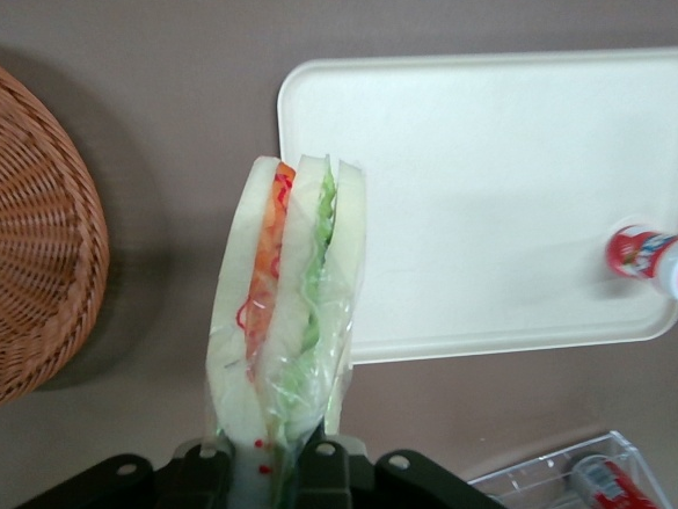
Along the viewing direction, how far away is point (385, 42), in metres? About 0.370 m
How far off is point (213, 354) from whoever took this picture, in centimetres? About 12.8 cm
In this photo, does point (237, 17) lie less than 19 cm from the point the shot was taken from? Nope
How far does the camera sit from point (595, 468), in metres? About 0.465 m
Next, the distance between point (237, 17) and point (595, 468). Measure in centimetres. About 54.8 cm
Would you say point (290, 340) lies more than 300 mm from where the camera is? Nope
